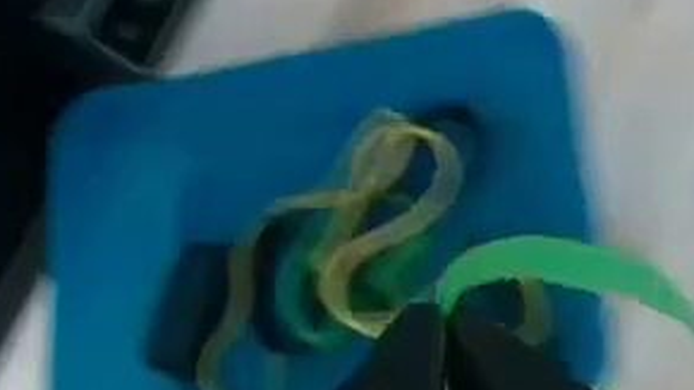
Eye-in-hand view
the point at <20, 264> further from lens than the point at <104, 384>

Yes.

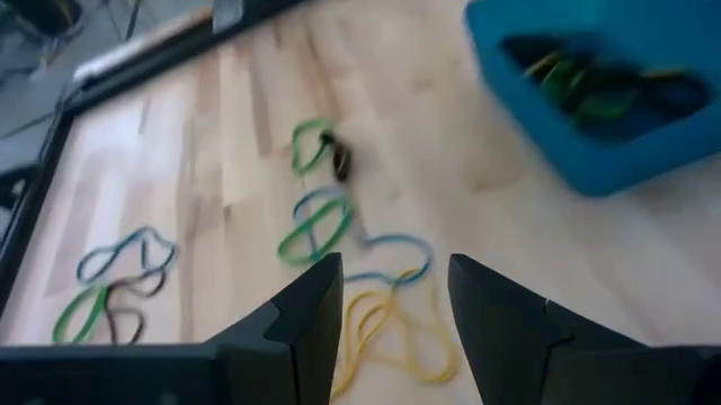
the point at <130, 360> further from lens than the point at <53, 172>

No.

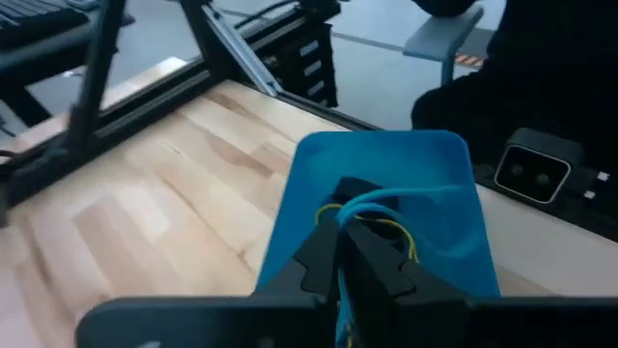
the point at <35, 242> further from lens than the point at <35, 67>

No.

